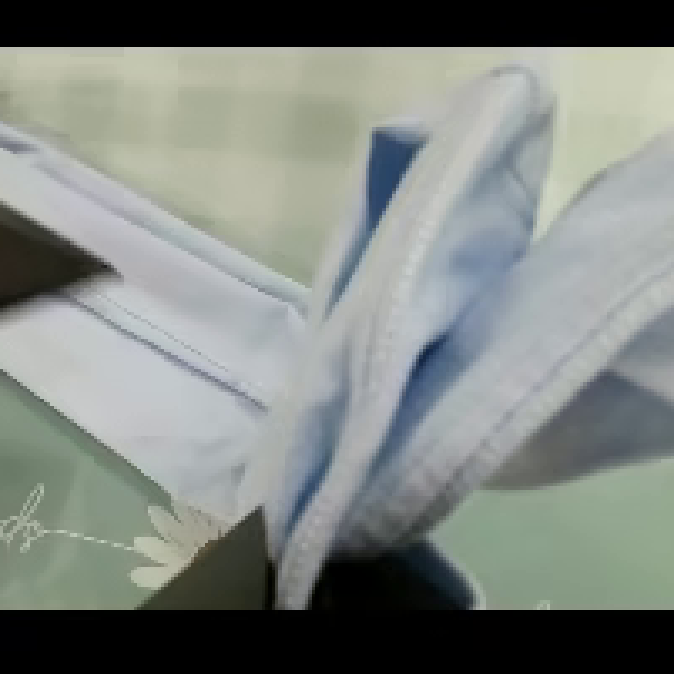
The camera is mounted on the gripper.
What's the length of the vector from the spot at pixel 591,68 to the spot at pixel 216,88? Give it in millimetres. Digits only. 225
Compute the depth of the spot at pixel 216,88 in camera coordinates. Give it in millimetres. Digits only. 498
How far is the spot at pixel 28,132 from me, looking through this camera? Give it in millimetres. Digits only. 520
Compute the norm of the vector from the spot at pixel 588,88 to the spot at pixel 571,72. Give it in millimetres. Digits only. 14
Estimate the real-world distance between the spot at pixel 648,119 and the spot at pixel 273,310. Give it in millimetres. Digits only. 236
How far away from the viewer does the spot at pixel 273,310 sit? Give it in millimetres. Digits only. 475
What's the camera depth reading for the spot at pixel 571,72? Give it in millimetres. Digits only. 452
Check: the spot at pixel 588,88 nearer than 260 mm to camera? No
